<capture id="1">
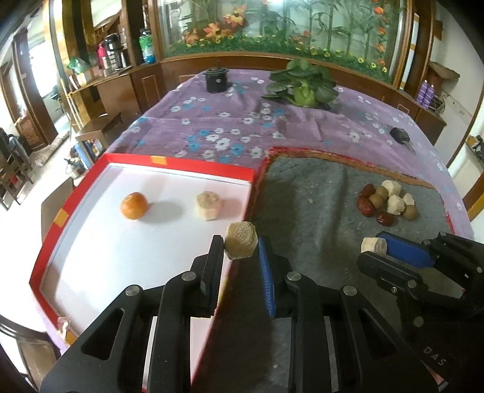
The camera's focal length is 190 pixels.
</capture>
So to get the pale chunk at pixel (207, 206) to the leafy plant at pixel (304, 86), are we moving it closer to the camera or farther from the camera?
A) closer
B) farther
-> B) farther
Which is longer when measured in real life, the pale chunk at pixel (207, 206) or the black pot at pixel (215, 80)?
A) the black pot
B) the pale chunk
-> A) the black pot
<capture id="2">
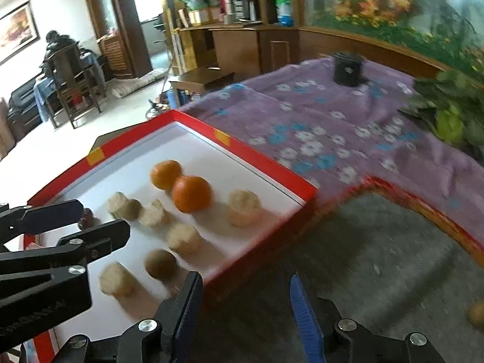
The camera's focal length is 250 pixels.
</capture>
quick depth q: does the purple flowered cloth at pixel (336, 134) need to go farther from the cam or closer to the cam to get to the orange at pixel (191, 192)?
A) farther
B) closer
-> B) closer
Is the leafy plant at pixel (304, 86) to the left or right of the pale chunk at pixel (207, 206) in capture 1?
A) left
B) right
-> B) right
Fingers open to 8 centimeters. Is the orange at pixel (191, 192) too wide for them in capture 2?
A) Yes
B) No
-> B) No
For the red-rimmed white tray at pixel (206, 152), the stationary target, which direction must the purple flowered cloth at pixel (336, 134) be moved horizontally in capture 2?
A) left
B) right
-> A) left
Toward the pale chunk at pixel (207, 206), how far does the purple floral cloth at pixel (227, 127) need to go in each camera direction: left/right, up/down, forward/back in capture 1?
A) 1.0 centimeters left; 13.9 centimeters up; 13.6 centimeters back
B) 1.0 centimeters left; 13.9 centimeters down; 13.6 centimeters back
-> B) 1.0 centimeters left; 13.9 centimeters down; 13.6 centimeters back
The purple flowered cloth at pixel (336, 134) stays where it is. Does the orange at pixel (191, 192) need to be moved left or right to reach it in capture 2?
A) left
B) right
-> B) right
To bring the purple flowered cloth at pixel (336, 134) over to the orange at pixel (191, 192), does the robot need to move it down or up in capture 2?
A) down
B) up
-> A) down
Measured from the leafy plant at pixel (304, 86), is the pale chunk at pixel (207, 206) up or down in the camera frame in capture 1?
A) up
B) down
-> B) down
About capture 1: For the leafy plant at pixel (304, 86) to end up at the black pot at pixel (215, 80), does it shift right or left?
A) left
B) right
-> A) left
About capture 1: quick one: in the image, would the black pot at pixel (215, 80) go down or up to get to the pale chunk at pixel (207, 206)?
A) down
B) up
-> A) down
